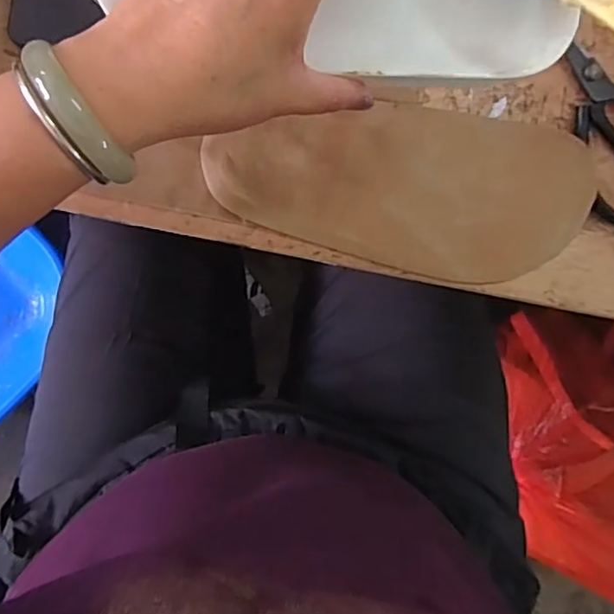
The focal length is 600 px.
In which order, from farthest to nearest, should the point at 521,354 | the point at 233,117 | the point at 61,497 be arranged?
1. the point at 521,354
2. the point at 61,497
3. the point at 233,117

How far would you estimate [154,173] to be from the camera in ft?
1.213

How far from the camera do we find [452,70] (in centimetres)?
28.6

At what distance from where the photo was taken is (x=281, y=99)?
0.253 m

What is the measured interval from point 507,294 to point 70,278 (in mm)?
375

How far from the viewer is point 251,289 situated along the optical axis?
108.4cm

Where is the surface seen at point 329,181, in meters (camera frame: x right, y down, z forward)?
(0.014, -0.082, 0.382)

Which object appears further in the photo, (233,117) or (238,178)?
(238,178)

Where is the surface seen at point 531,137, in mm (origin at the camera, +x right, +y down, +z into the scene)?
(147, -113, 400)

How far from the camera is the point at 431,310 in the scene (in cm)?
51.9

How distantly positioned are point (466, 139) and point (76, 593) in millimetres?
334

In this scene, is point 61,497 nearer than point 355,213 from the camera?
No

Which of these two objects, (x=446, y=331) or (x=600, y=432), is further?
(x=600, y=432)

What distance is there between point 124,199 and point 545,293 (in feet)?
0.904

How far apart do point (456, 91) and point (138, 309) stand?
1.004 feet

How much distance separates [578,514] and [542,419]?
0.125 metres

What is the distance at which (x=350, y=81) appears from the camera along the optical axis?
0.915 feet

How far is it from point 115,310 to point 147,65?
1.049 feet

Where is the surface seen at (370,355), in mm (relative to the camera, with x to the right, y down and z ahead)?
(52, 39, 530)

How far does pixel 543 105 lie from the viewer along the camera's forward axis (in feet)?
1.324

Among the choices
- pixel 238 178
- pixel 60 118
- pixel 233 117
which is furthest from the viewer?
pixel 238 178

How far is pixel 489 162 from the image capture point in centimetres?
39.9

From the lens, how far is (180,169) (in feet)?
1.216
